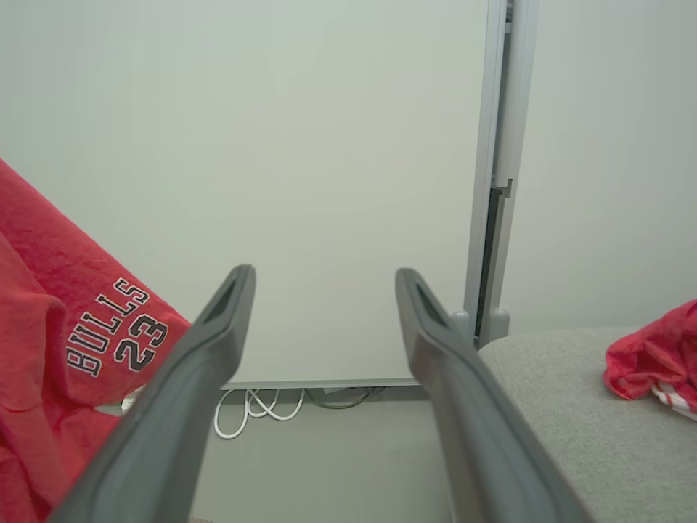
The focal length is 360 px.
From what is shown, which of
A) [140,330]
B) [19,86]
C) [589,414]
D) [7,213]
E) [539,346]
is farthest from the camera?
[19,86]

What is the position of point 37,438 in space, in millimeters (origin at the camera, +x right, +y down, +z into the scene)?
(-139, 79, 145)

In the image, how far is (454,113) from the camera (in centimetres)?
59.3

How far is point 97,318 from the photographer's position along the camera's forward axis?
0.212 metres

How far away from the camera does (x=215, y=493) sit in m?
0.611

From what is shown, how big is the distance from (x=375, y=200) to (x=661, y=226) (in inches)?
20.97

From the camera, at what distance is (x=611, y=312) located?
0.732m

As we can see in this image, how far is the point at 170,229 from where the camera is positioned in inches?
25.33

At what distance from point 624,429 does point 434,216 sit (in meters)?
0.425

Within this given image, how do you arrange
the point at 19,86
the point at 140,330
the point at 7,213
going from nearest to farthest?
the point at 7,213 < the point at 140,330 < the point at 19,86

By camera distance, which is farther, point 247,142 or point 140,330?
point 247,142

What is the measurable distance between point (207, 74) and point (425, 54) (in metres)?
0.351

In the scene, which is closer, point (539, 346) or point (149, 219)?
point (539, 346)

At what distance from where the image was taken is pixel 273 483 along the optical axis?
631 mm

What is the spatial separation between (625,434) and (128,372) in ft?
1.276

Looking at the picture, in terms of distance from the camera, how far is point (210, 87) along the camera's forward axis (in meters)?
0.564

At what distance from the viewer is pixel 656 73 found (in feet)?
1.874

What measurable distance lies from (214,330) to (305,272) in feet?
1.992

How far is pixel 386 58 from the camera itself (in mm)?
559

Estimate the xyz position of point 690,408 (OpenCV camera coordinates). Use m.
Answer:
(0.276, 0.119, 0.288)

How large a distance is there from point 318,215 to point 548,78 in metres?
0.437

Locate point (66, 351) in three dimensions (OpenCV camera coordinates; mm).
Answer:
(-169, 54, 199)

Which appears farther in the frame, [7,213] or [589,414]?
[589,414]
